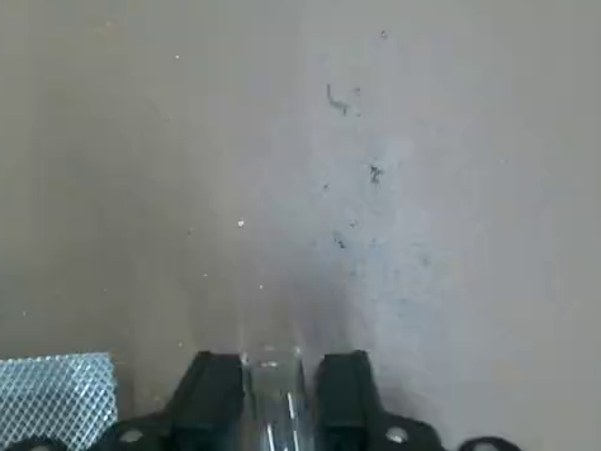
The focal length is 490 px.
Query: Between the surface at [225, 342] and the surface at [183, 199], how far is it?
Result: I get 5.9 centimeters.
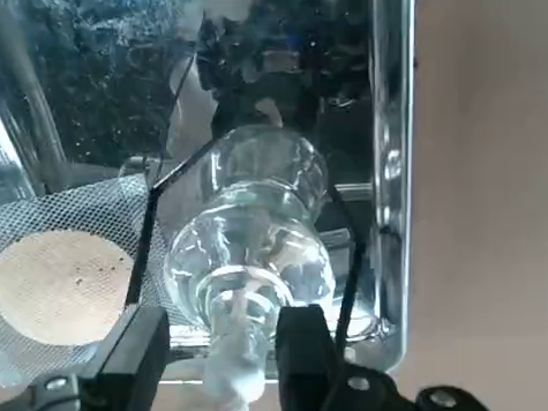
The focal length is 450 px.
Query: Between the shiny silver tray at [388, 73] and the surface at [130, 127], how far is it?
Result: I get 12.1 centimeters.
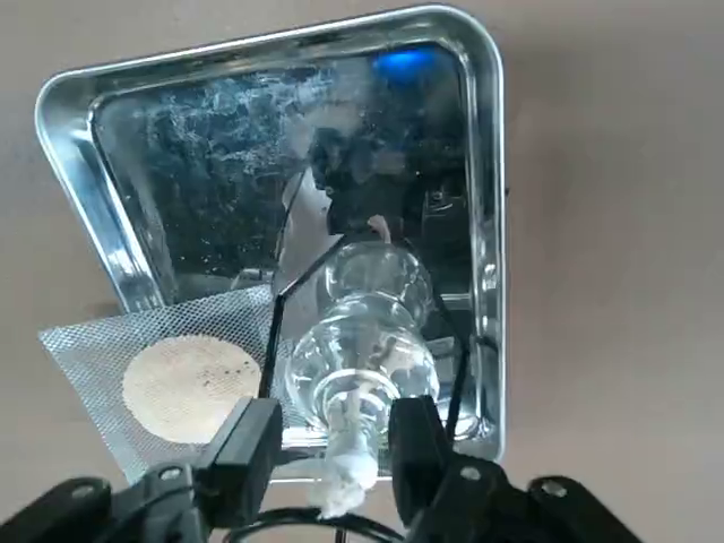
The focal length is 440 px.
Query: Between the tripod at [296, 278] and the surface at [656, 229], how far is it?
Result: I get 18.6 centimeters.
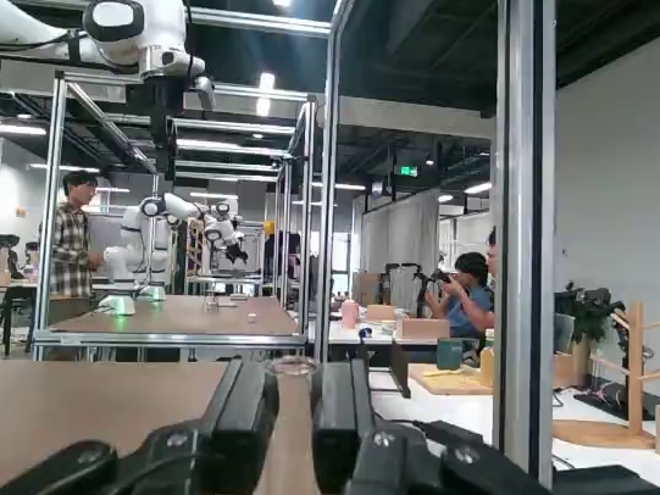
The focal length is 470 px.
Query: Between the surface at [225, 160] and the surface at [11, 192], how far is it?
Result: I get 329.9 centimeters.
